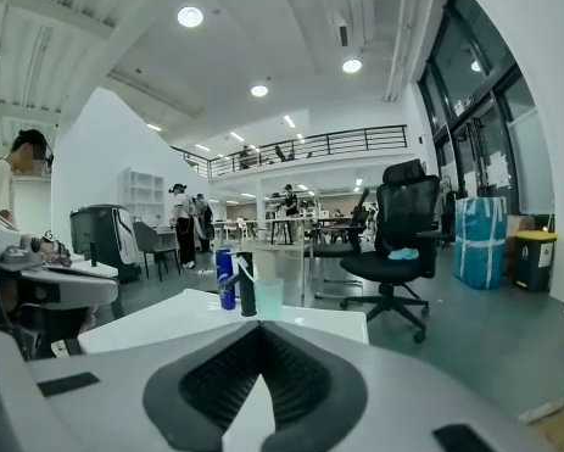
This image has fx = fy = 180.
Work out how far the spot at x=128, y=334 is from the camera's viewpoint. (in metres) Round it.
0.3 m from the camera.
Work out how far the spot at x=409, y=241 is from the camera's viewpoint. (in metres) Round it.
1.1 m from the camera.
Work out how far the spot at x=165, y=79 is from the camera's viewpoint. (in metres) Round it.
3.9 m from the camera.
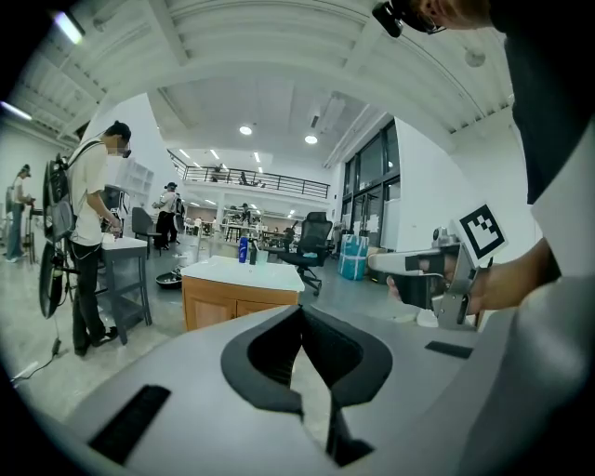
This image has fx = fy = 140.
Work out how far the spot at x=250, y=177 is from the camera's viewpoint. (in metres) Round it.
6.2 m from the camera.
Work out how far the spot at x=294, y=152 is from the camera's viewpoint. (in metres) Round it.
6.1 m from the camera.
Work out how far the spot at x=264, y=137 is from the camera's viewpoint. (in metres) Round it.
5.4 m from the camera.
